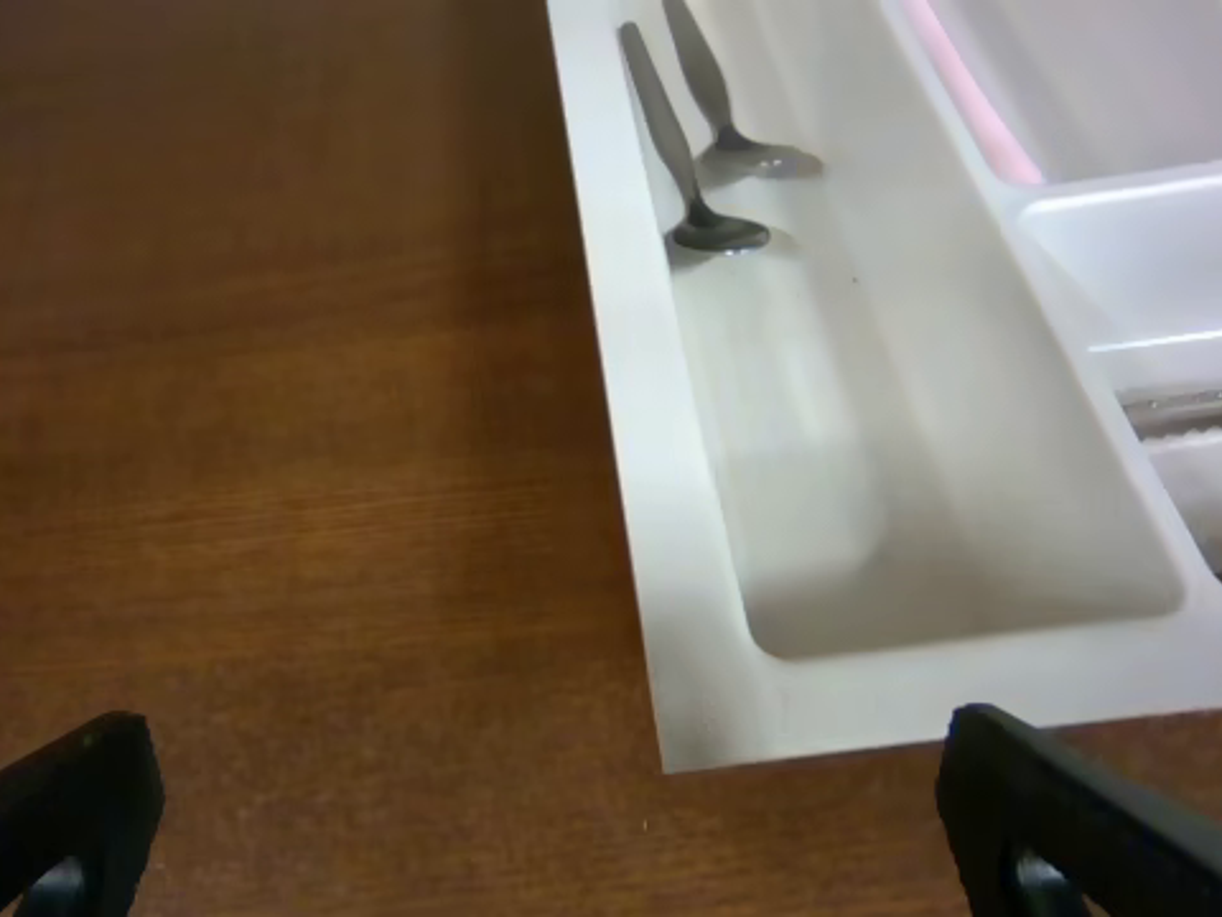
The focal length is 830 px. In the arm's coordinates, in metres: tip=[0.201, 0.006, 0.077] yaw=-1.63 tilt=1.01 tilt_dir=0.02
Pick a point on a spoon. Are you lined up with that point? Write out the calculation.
Spoon: pixel (714, 233)
Spot straight below the gripper: (599, 847)
Error right in the image: about 0.037 m
Error up in the image: about 0.168 m
Image right, in the arm's axes = (cos(yaw), sin(yaw)) = (cos(-1.63), sin(-1.63)) = (-0.059, -0.998)
Image up, in the arm's axes = (-sin(yaw), cos(yaw)) = (0.998, -0.059)
Move = error right * image right + error up * image up = 0.037 * (-0.059, -0.998) + 0.168 * (0.998, -0.059) = (0.165, -0.047) m
Goal = tip + move = (0.201, 0.006) + (0.165, -0.047) = (0.366, -0.041) m
Distance to move = sqrt(0.165^2 + (-0.047)^2) = 0.172 m
Lined up (within 0.02 m)? 0.172 >= 0.02, so no
